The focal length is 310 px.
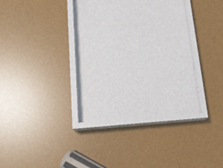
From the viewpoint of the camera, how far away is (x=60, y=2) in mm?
422

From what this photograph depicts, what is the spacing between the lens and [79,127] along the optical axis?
0.353 meters

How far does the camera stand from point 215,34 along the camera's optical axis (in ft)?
1.319

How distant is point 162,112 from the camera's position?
368mm

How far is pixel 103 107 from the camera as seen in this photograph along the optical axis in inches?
14.64

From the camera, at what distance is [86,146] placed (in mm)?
361

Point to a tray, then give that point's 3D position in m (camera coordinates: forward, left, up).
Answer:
(133, 54), at (0.392, -0.028, 0.036)
